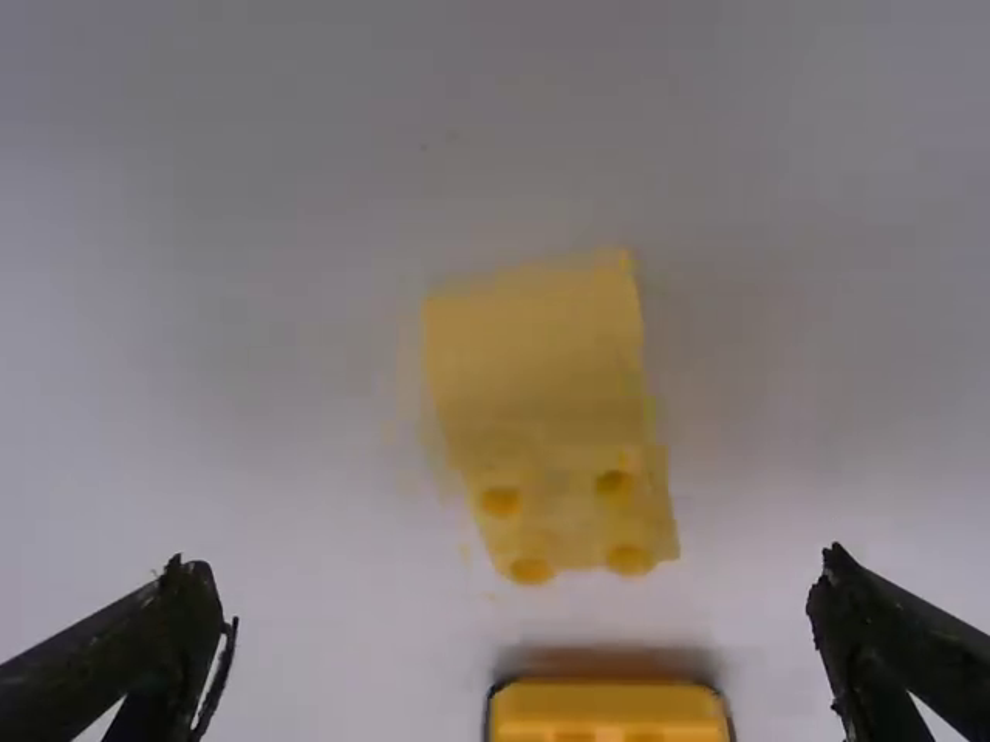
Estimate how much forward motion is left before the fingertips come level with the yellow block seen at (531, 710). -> 0.020 m.
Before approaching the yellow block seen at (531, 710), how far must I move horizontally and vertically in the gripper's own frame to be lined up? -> Right 0.005 m, then down 0.057 m.
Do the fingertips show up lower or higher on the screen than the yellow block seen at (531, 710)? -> Higher.
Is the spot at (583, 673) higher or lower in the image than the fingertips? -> Lower.
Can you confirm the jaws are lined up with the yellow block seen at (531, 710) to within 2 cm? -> nope
